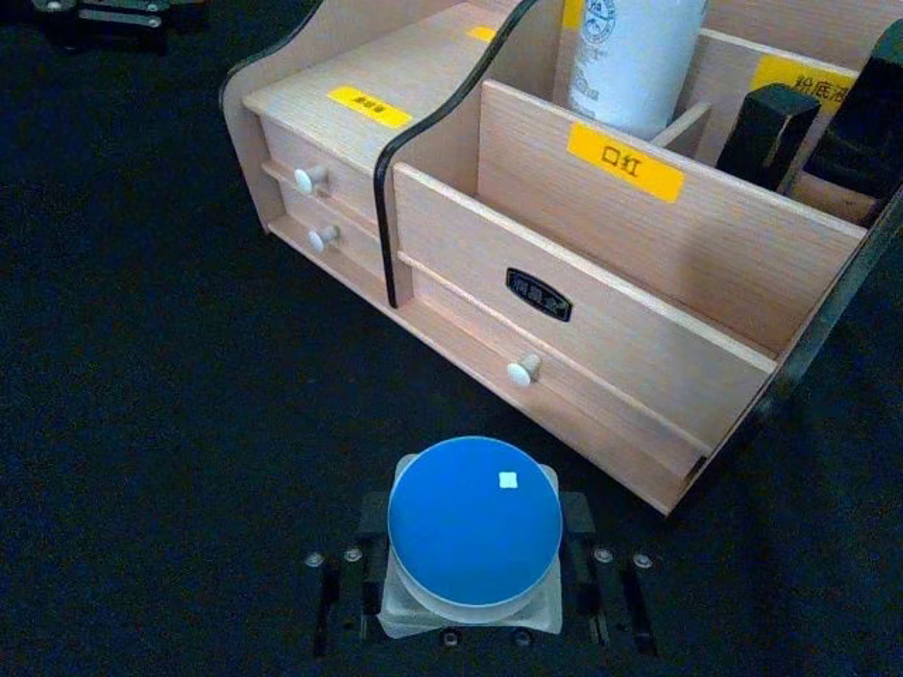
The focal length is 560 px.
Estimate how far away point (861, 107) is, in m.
0.17
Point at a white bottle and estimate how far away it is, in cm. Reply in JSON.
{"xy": [638, 43], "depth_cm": 19.6}
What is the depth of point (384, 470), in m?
0.24
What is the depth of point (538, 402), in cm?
25.2
